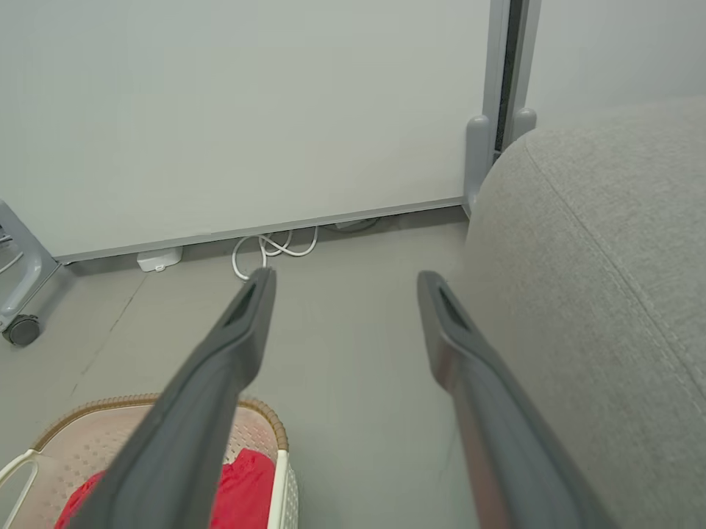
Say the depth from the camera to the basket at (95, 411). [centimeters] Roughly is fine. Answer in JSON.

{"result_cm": 40}

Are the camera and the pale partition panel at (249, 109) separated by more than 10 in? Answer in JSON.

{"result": true}

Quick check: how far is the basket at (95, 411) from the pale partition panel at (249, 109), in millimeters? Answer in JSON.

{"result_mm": 488}

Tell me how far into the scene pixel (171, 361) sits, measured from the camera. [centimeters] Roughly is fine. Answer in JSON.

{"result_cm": 62}

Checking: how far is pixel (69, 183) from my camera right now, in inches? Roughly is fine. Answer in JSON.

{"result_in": 26}

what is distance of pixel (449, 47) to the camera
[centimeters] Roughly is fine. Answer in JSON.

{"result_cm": 55}

